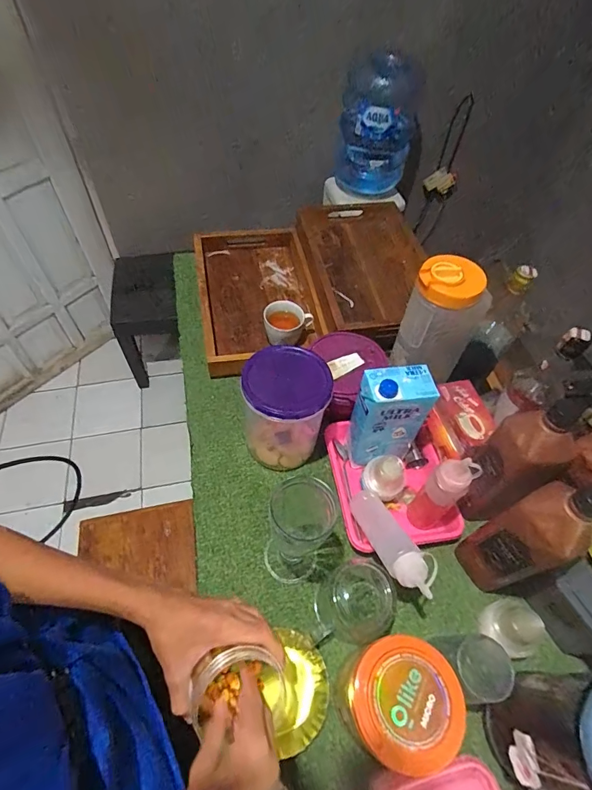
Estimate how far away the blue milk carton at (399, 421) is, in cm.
61.4
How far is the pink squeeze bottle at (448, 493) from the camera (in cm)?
57.4
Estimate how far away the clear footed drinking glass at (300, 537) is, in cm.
52.8
